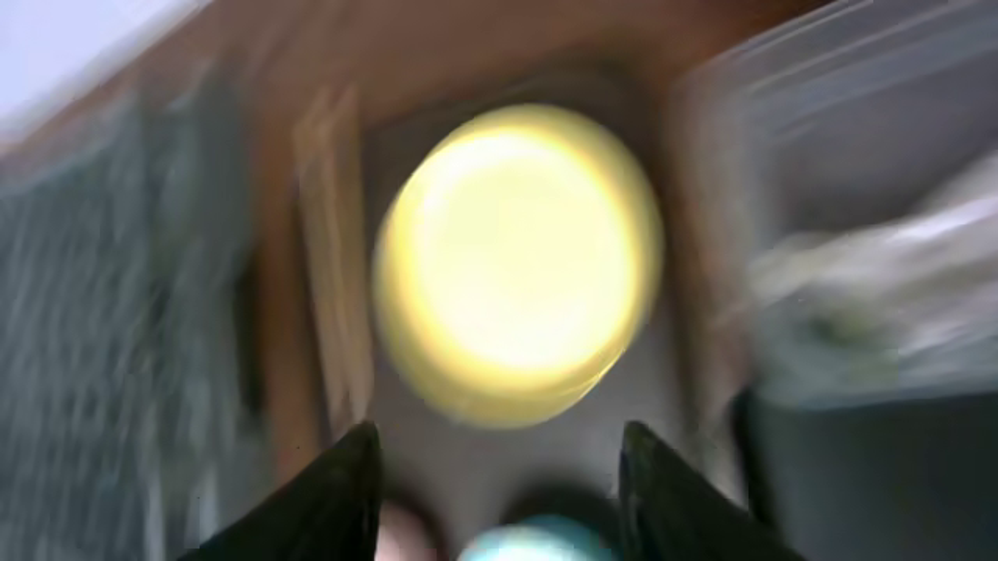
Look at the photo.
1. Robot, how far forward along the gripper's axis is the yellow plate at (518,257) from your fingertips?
23.8 cm
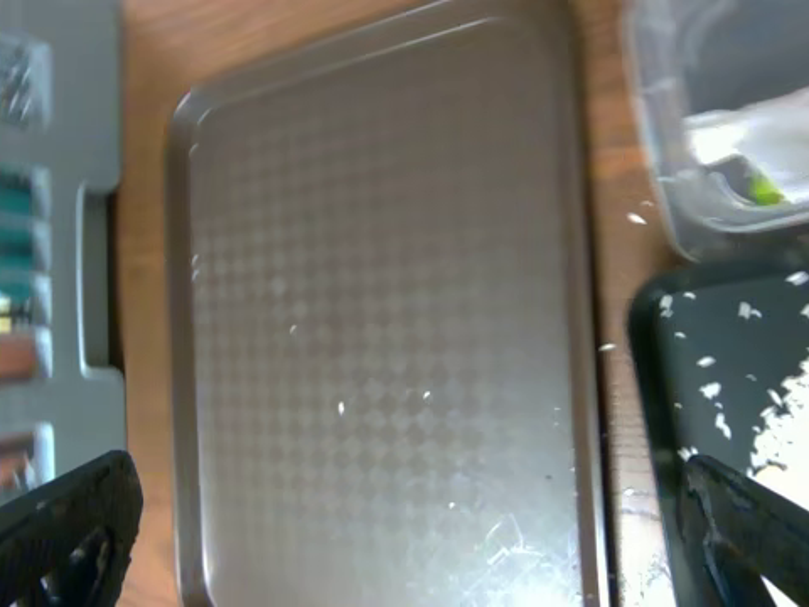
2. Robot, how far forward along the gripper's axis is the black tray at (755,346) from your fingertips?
14.3 cm
